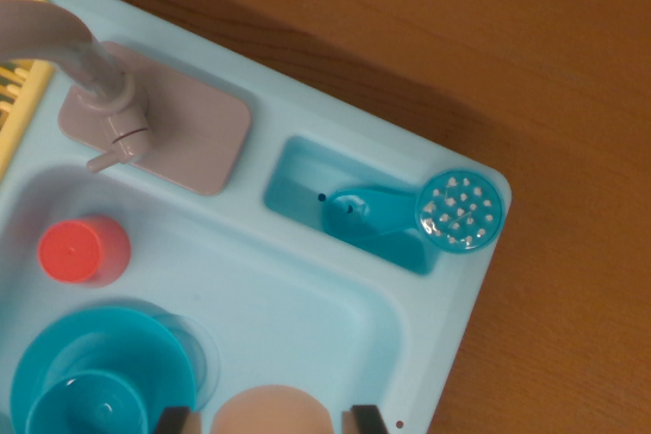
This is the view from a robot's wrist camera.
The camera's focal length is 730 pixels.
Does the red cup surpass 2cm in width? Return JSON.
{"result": true}
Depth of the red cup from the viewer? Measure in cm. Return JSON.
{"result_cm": 35.8}
